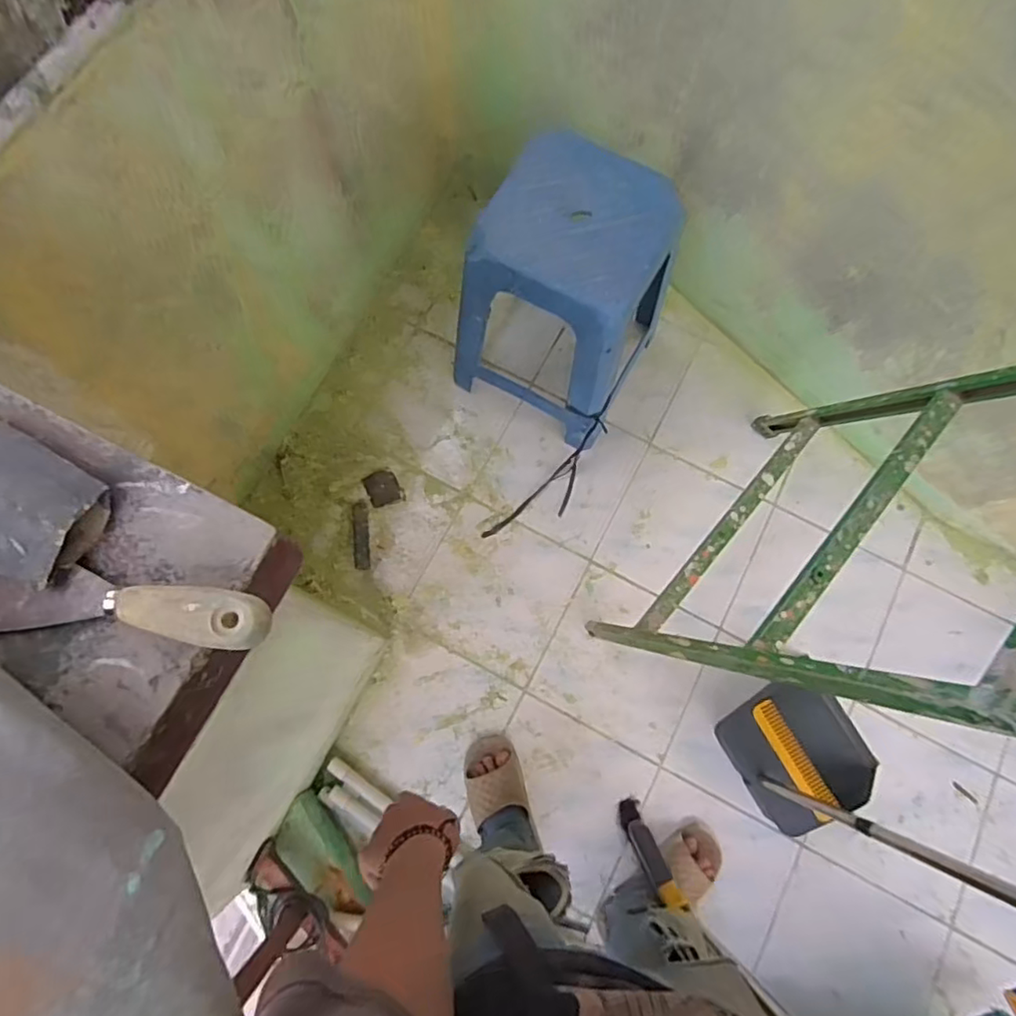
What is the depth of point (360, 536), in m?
1.26
